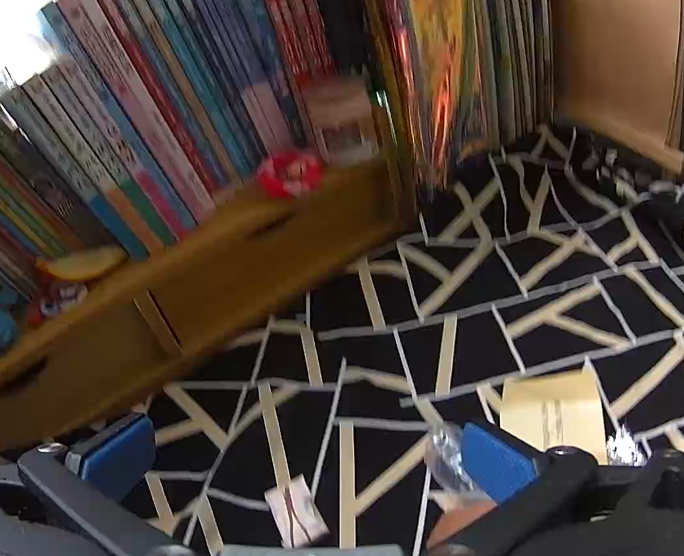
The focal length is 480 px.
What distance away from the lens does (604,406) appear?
0.261 m

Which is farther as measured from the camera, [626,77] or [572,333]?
[626,77]

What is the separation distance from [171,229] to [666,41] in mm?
440

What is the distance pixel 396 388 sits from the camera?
1.024 ft

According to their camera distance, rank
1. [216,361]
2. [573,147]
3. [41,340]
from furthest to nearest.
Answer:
[573,147] → [216,361] → [41,340]

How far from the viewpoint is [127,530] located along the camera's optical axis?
0.059 metres

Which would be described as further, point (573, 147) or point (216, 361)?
point (573, 147)

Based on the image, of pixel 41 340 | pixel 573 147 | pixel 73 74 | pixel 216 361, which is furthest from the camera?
pixel 573 147

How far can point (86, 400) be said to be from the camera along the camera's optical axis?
335 millimetres

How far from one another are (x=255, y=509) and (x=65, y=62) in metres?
0.308

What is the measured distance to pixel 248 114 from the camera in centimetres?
37.5

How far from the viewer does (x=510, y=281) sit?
0.367 m

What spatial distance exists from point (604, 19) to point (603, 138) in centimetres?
12.0

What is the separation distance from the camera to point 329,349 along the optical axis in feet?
1.136

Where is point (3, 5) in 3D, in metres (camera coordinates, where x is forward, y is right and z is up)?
(0.341, -0.332, 0.283)

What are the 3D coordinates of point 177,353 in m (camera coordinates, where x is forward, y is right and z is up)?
(0.365, -0.130, -0.059)

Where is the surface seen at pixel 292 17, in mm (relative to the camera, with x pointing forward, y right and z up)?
(355, -38, 214)

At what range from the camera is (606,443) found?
22.4 cm

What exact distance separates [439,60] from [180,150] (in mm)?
221

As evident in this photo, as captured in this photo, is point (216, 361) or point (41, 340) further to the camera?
point (216, 361)

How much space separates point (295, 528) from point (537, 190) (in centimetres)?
36.3

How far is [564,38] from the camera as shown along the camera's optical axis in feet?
1.322

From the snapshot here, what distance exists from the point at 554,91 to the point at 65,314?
49.3 cm
